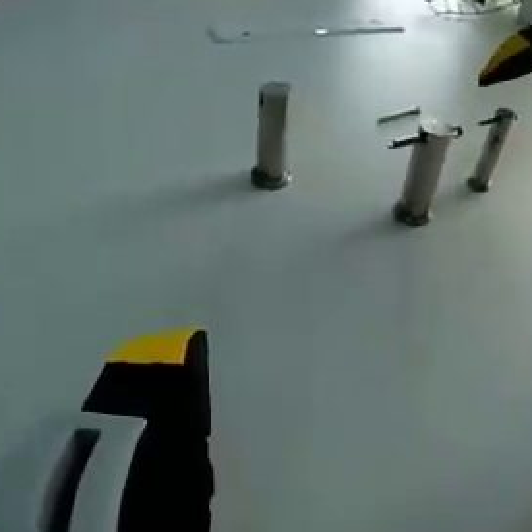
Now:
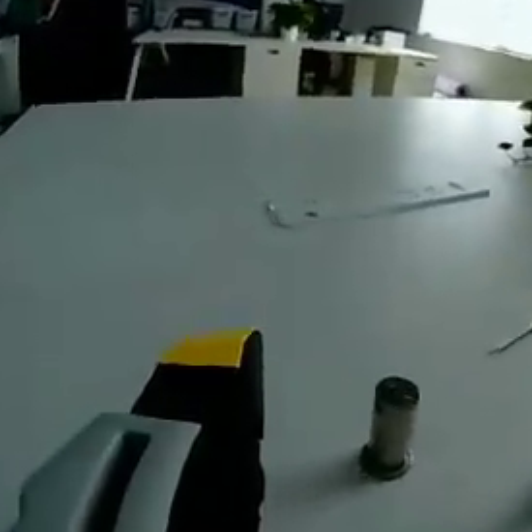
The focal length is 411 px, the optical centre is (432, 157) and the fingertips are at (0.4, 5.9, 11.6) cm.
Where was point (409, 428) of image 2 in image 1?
[283, 137]
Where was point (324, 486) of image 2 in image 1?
[221, 192]
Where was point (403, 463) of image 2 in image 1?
[282, 178]
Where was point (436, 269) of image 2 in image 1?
[343, 73]
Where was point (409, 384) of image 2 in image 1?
[287, 88]
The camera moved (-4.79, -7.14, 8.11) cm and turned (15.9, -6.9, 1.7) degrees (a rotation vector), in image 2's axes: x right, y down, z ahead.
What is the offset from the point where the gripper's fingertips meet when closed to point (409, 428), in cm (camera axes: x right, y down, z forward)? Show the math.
Match in image 1: (283, 137)
Lens distortion: too large to triangulate
Depth by eye: about 15.2 cm
Right of the camera: about -1.0 cm
Down from the camera: about 11.9 cm
Offset = (right, down, depth) - fingertips = (-1.0, 11.9, 15.2) - (0.4, 5.9, 11.6) = (-1.4, 6.0, 3.6) cm
Between the fingers? no
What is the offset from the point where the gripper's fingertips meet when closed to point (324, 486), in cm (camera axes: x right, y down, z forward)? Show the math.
Match in image 1: (221, 192)
Lens distortion: too large to triangulate
Depth by eye: about 14.8 cm
Right of the camera: about -5.3 cm
Down from the camera: about 16.1 cm
Offset = (right, down, depth) - fingertips = (-5.3, 16.1, 14.8) - (0.4, 5.9, 11.6) = (-5.7, 10.2, 3.2) cm
Between the fingers? no
